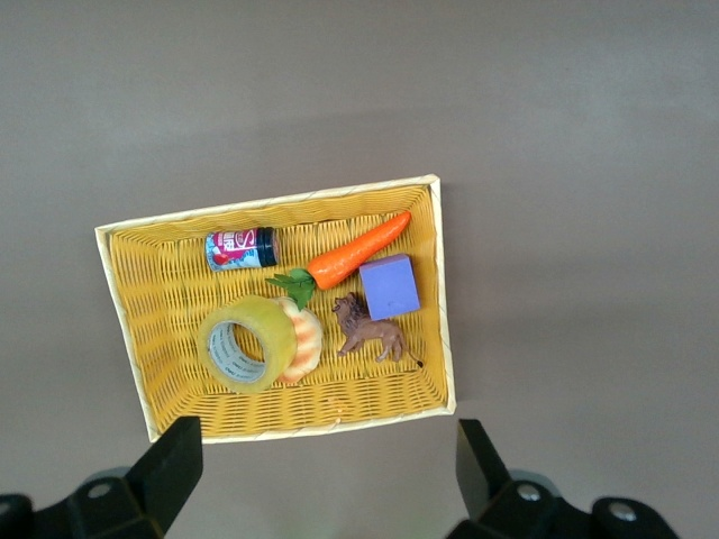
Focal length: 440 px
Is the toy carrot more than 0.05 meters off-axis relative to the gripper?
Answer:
nope
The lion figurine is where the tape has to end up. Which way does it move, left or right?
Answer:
right
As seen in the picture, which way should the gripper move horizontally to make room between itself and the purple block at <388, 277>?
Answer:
left
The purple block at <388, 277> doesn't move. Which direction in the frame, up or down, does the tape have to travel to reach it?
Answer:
up
